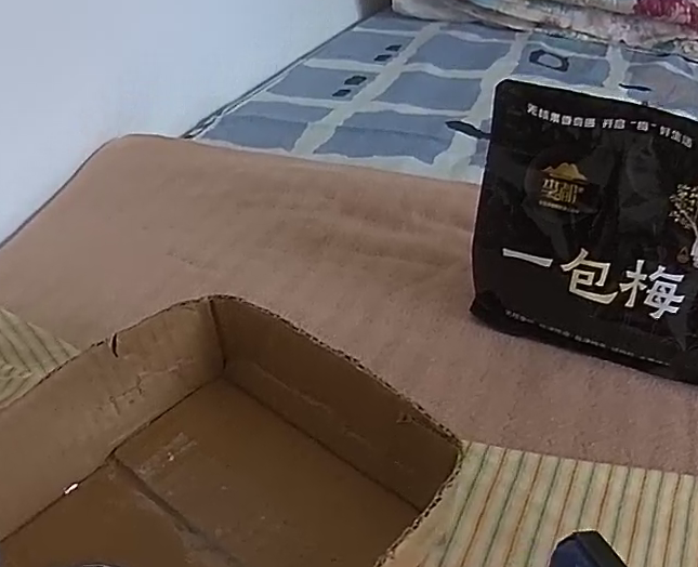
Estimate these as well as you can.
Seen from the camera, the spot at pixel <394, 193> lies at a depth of 545 millimetres.
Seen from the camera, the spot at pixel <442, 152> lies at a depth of 635 millimetres.
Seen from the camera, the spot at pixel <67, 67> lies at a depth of 554 millimetres.
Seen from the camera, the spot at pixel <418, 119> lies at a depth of 706 millimetres.
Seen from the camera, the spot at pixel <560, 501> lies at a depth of 305 millimetres.
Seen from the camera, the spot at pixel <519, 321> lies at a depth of 406 millimetres.
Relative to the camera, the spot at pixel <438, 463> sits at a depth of 275 millimetres.
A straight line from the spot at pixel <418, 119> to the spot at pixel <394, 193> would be 195 millimetres long.
